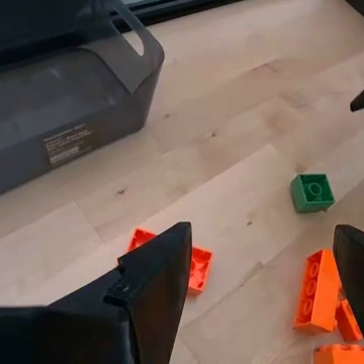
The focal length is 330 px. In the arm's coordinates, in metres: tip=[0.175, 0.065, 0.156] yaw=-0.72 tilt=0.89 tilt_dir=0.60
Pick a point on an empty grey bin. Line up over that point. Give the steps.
Empty grey bin: pixel (26, 111)
Spot straight below the gripper: (180, 313)
Gap right in the picture ≈ -0.156 m
Gap up in the picture ≈ 0.172 m
Picture right, in the arm's axes = (cos(yaw), sin(yaw)) = (cos(-0.72), sin(-0.72)) = (0.752, -0.659)
Picture up, in the arm's axes = (-sin(yaw), cos(yaw)) = (0.659, 0.752)
Move = gap right * picture right + gap up * picture up = -0.156 * (0.752, -0.659) + 0.172 * (0.659, 0.752) = (-0.004, 0.232) m
Goal = tip + move = (0.175, 0.065) + (-0.004, 0.232) = (0.171, 0.297) m
Distance to move = sqrt((-0.004)^2 + 0.232^2) = 0.232 m
Lined up already (within 0.02 m)? 0.232 >= 0.02, so no
